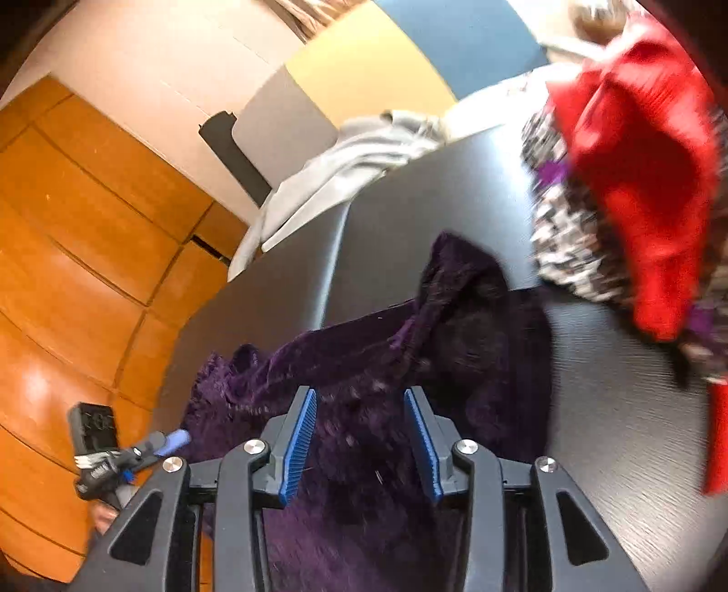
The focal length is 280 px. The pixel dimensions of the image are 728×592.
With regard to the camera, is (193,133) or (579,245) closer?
(579,245)

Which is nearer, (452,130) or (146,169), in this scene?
(452,130)

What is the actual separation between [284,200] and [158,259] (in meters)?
0.741

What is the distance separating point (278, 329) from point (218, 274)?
111.7 centimetres

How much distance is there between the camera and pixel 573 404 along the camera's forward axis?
115 millimetres

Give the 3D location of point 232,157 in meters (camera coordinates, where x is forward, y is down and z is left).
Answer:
(1.004, -0.714, 0.560)

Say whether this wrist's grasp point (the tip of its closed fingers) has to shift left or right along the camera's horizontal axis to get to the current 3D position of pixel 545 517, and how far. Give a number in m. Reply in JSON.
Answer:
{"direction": "right", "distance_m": 0.045}

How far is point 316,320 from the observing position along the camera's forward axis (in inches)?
12.49

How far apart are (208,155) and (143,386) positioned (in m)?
1.178

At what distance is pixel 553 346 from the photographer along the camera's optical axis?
0.140 meters

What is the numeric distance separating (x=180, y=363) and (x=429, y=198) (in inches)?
30.27

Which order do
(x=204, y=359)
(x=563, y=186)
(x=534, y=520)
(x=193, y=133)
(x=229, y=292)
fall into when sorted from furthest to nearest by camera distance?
(x=193, y=133) > (x=229, y=292) > (x=204, y=359) > (x=563, y=186) > (x=534, y=520)

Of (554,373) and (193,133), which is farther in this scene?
(193,133)

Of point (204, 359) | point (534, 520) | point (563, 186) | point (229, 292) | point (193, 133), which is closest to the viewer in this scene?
point (534, 520)

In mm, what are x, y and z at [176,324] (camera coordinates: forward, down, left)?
(1053, 28, 807)

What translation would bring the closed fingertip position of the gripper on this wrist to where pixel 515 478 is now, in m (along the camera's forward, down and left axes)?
(-0.066, 0.011, -0.045)

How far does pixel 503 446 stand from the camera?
119mm

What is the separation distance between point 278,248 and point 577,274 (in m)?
0.530

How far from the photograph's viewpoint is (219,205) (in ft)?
4.600

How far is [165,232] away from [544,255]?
148.6cm

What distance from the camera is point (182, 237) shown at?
3.837 feet

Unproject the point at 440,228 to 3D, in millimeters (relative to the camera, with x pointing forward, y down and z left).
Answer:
(259, -89, -81)

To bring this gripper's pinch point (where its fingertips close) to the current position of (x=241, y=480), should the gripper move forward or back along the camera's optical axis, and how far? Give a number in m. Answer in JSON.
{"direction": "back", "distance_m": 0.068}

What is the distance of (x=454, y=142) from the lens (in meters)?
0.328

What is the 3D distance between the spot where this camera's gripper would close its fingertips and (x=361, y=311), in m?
0.152

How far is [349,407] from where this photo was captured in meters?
0.186

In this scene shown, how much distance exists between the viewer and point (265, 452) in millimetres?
74
